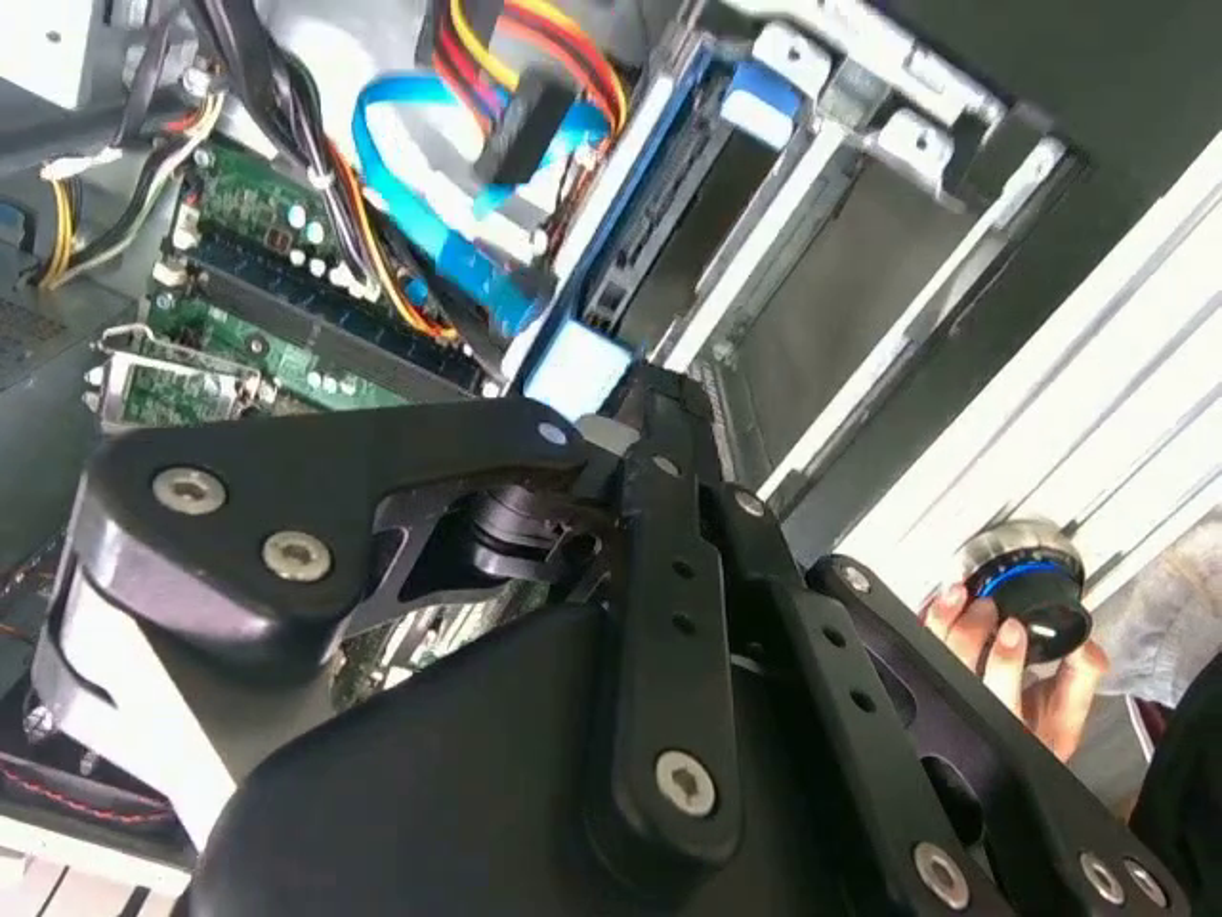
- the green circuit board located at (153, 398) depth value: 0.371 m
